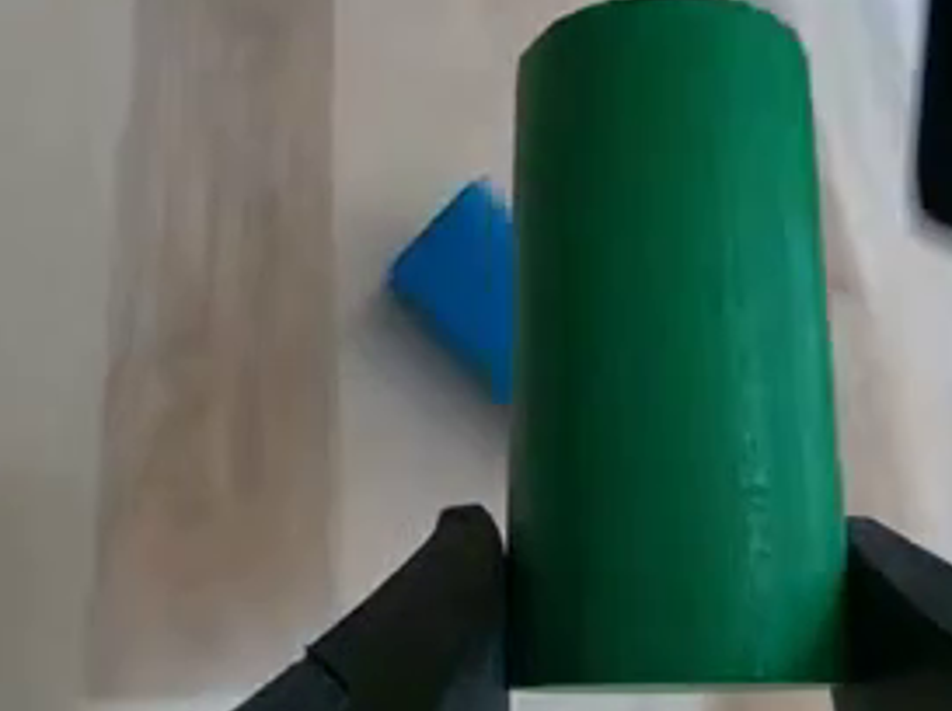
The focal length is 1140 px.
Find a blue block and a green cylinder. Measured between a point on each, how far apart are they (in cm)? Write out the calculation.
Blue block: pixel (455, 287), depth ≈ 24.2 cm
Green cylinder: pixel (674, 346), depth ≈ 9.1 cm
Offset across the image ≈ 3.5 cm
Depth offset = 24.2 - 9.1 = 15.1 cm
Straight-line distance = √(offset across the image² + depth offset²) = √(3.5² + 15.1²) = 15.5 cm
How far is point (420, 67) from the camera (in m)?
0.289
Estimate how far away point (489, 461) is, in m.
0.254
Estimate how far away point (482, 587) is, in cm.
8.8
